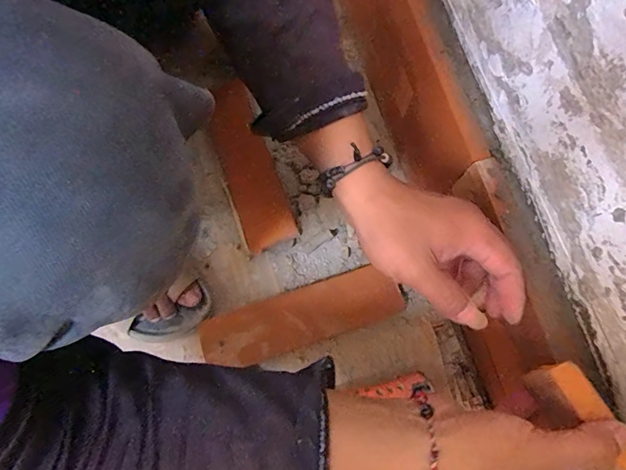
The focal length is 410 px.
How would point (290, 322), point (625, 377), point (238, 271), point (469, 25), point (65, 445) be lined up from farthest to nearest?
point (238, 271) → point (290, 322) → point (469, 25) → point (625, 377) → point (65, 445)

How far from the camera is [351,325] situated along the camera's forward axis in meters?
0.452

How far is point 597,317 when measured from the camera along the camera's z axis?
28.9cm

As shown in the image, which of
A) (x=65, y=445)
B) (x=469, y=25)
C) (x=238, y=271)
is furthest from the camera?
(x=238, y=271)

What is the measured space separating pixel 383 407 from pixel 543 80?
0.241m

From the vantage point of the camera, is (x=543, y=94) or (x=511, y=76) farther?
(x=511, y=76)

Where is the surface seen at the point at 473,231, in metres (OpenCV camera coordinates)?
(0.107, -0.002, 0.273)

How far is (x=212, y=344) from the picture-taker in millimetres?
440

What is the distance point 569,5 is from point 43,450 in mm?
387

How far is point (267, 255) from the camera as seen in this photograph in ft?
1.653

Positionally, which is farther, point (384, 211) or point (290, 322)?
point (290, 322)

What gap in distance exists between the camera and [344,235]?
50.3cm

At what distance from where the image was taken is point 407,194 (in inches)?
10.84

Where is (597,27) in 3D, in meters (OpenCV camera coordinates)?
(0.157, -0.114, 0.226)

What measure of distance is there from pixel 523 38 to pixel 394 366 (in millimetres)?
343

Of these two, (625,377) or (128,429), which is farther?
(625,377)

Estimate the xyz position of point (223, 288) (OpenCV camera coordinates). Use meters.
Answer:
(-0.109, 0.065, 0.498)

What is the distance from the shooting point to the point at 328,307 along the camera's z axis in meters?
0.461

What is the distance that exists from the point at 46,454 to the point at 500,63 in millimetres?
395

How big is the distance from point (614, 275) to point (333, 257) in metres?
0.293

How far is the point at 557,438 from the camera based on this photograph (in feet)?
0.754

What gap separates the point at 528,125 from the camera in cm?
30.5

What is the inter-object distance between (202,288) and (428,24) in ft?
1.199
